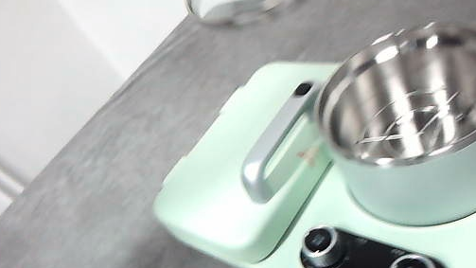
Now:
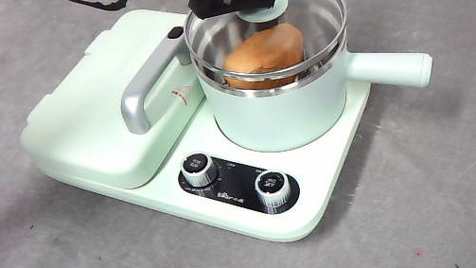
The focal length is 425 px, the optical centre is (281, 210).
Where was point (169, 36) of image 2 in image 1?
[297, 93]
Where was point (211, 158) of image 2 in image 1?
[337, 233]
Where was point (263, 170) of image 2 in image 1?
[402, 253]
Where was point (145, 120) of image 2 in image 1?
[266, 188]
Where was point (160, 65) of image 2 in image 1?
[285, 127]
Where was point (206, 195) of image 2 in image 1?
out of view
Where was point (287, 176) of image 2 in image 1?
[434, 265]
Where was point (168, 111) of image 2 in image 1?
[292, 176]
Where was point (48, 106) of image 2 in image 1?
[182, 169]
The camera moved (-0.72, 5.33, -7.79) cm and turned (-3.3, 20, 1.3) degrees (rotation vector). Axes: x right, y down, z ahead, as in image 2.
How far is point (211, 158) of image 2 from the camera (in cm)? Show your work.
In image 1: (337, 233)
Lens distortion: small
Corrected for the turn = (337, 233) rotated by (3.3, -20, -1.3) degrees = (187, 209)
Disparity in y = 209 − 158 = 51 px
Pixels from centre = 209 − 210 = -1 px
Depth = (focal length × move down − pixels from centre × move ahead) / disparity = (425 × 5.33 − (-1) × (-7.79)) / 51 = (2265.25 − 7.79) / 51 = 2257.46 / 51 = 44.3 cm
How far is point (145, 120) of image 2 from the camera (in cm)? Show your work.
In image 1: (266, 188)
Lens distortion: small
Corrected for the turn = (266, 188) rotated by (3.3, -20, -1.3) degrees = (108, 163)
Disparity in y = 163 − 120 = 43 px
Pixels from centre = 163 − 210 = -47 px
Depth = (focal length × move down − pixels from centre × move ahead) / disparity = (425 × 5.33 − (-47) × (-7.79)) / 43 = (2265.25 − 366.13) / 43 = 1899.12 / 43 = 44.2 cm
